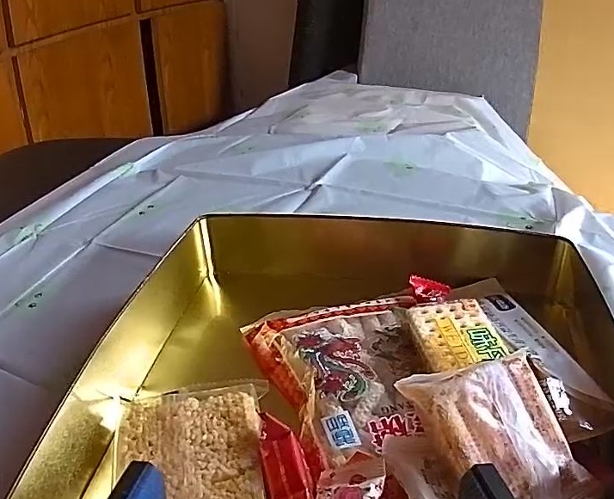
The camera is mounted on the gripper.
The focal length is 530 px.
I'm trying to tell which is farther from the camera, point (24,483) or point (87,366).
Point (87,366)

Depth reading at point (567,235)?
43.4 centimetres

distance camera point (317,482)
21.9 centimetres

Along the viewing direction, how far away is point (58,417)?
21.9 centimetres

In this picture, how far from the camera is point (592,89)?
89.1 centimetres

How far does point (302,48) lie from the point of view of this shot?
120.5 centimetres

